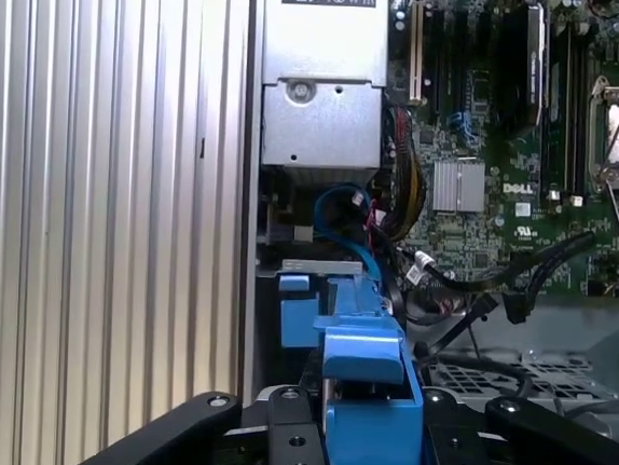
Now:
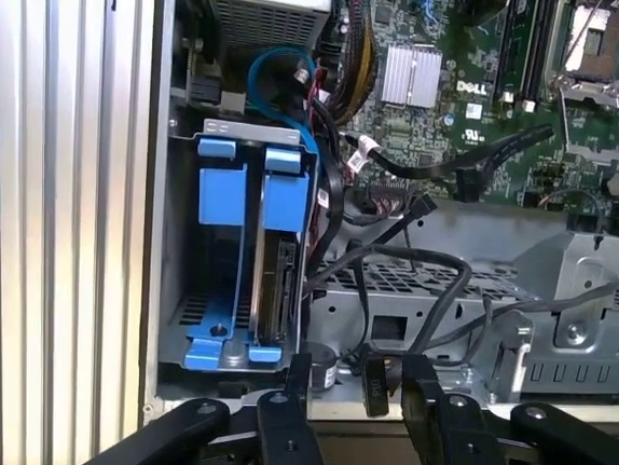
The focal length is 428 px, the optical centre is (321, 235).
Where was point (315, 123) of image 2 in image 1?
[374, 243]
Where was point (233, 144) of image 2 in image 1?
[307, 278]
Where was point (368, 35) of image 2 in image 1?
[414, 165]
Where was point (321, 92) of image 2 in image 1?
[378, 212]
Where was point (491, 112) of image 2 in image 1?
[540, 209]
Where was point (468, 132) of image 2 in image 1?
[520, 229]
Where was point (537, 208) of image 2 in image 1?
[604, 296]
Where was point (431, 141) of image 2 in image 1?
[485, 241]
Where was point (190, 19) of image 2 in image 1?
[267, 178]
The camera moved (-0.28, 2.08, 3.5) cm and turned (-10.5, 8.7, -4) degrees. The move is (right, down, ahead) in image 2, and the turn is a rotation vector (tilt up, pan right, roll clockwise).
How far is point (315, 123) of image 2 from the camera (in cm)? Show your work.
Same point in image 1: (374, 243)
Lens distortion: small
Corrected for the turn = (374, 243) rotated by (10.5, -8.7, 4) degrees = (311, 166)
Parallax in y = 166 - 123 = 43 px
Pixels from centre = 166 - 235 = -69 px
Depth = (focal length * move down - pixels from centre * move ahead) / parallax = (428 * 2.08 - (-69) * 3.5) / 43 = (890.24 - (-241.5)) / 43 = 1131.74 / 43 = 26.3 cm
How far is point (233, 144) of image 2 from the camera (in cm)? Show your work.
Same point in image 1: (307, 278)
Lens distortion: small
Corrected for the turn = (307, 278) rotated by (10.5, -8.7, 4) degrees = (241, 196)
Parallax in y = 196 - 144 = 52 px
Pixels from centre = 196 - 235 = -39 px
Depth = (focal length * move down - pixels from centre * move ahead) / parallax = (428 * 2.08 - (-39) * 3.5) / 52 = (890.24 - (-136.5)) / 52 = 1026.74 / 52 = 19.7 cm
